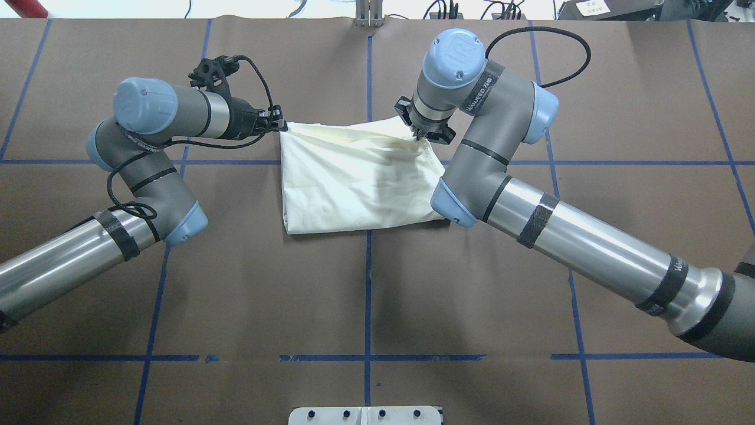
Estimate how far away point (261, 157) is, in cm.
89.8
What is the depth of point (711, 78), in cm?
98.2
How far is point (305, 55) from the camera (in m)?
0.997
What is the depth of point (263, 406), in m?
0.727
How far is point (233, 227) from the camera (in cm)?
84.6
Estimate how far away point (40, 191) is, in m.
0.862
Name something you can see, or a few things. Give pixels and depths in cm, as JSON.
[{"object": "red water bottle", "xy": [25, 9], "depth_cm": 112.3}, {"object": "aluminium frame post", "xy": [368, 13], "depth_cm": 99.5}, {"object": "black power adapter box", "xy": [570, 10], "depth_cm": 112.2}]
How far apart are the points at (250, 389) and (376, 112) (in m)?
0.621
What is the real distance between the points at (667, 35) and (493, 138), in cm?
80.8
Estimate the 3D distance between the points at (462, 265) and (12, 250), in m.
0.894
